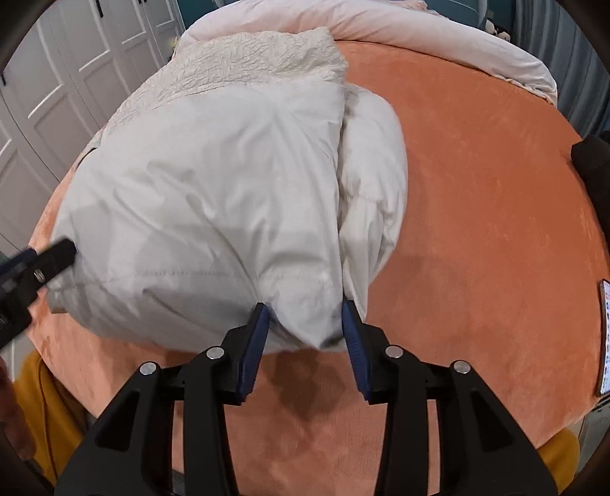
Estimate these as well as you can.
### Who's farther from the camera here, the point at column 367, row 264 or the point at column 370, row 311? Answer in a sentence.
That would be the point at column 370, row 311.

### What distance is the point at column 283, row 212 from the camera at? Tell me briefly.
Close to 4.4 inches.

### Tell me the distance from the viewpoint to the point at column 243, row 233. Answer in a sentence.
It's about 4.1 inches away.

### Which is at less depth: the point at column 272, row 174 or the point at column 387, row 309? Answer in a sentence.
The nearer one is the point at column 272, row 174.

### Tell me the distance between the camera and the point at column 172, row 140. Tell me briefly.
4.2 inches or so.

